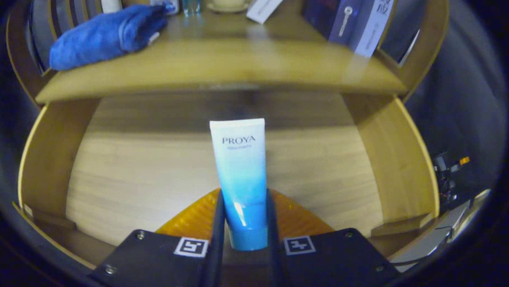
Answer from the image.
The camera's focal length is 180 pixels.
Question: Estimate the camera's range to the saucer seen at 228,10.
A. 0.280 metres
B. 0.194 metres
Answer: A

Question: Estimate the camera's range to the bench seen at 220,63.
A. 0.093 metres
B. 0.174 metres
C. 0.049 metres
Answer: B

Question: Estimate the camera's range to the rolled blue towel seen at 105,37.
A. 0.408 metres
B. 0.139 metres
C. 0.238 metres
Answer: B

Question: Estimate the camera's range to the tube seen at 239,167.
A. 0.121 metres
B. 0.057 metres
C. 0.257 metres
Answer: A

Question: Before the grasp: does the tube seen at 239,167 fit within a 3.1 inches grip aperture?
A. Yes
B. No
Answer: A

